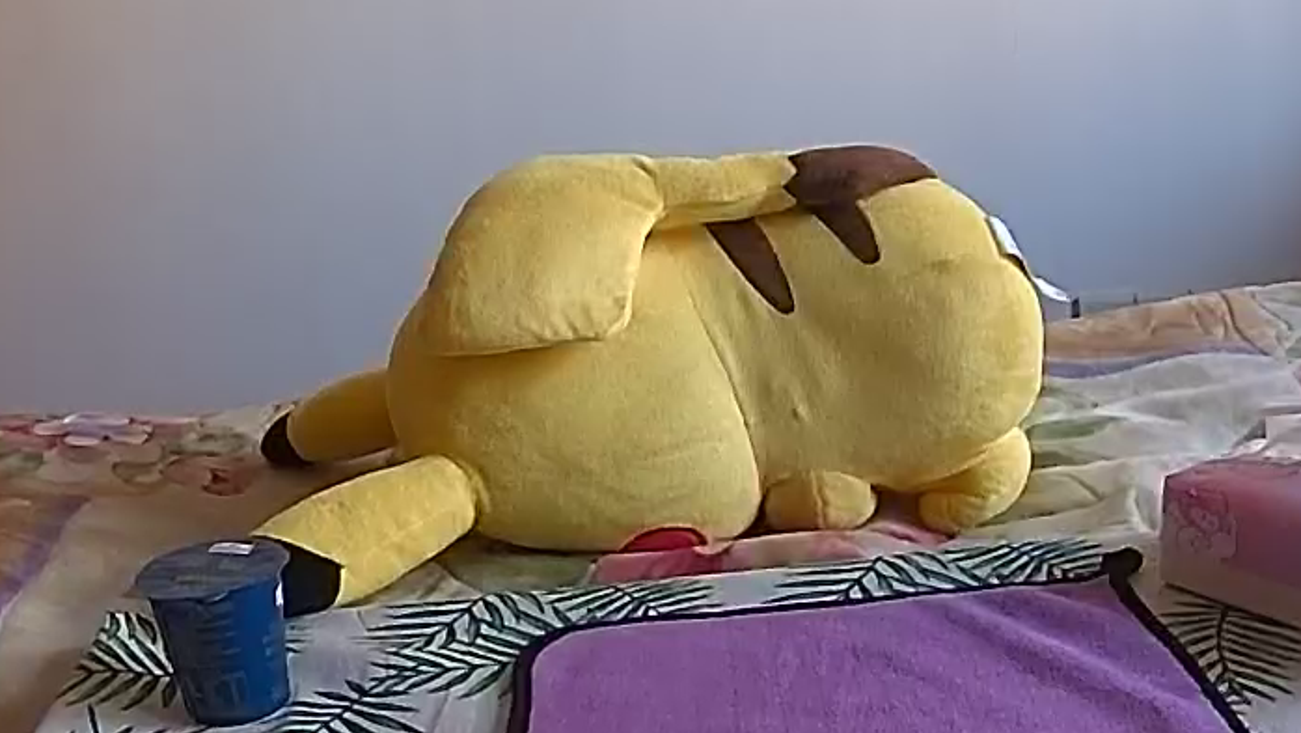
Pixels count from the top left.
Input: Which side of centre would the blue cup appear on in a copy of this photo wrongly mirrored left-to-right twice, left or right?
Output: left
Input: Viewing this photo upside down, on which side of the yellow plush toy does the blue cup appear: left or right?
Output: right
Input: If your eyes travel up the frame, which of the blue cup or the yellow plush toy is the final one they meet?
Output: the yellow plush toy
